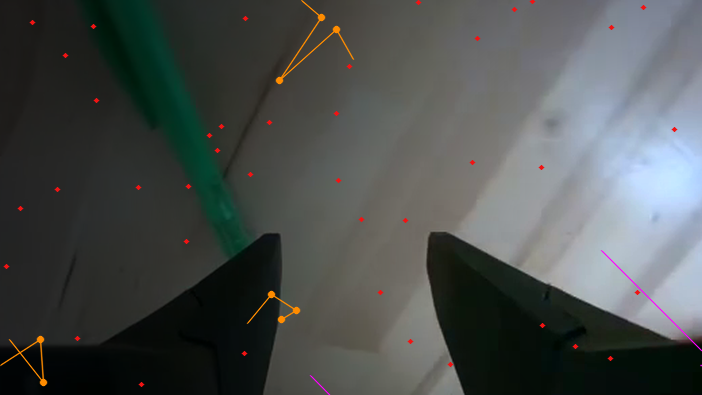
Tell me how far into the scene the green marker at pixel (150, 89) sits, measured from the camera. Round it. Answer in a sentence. From the lens, the green marker at pixel (150, 89) is about 14 cm away.
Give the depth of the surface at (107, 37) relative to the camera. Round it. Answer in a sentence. The surface at (107, 37) has a depth from the camera of 13 cm.
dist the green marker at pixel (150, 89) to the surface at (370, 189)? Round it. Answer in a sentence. distance from the green marker at pixel (150, 89) to the surface at (370, 189) is roughly 9 cm
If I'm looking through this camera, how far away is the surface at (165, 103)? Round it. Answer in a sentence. The range from the camera to the surface at (165, 103) is 14 cm.
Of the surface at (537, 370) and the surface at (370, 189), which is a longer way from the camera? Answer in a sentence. For the surface at (537, 370) versus the surface at (370, 189), the deeper object is the surface at (370, 189).
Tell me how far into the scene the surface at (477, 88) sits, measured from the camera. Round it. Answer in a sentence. The scene depth at the surface at (477, 88) is 18 cm.
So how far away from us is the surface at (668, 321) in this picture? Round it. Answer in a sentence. Relative to the camera, the surface at (668, 321) sits at a depth of 27 cm.
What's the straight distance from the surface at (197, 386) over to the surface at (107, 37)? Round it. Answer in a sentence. As the crow flies, the surface at (197, 386) to the surface at (107, 37) is 12 cm.
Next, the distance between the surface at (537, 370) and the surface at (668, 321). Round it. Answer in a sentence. The distance of the surface at (537, 370) from the surface at (668, 321) is about 26 cm.
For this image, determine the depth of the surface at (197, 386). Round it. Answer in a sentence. The distance between the lens and the surface at (197, 386) is 5 cm.
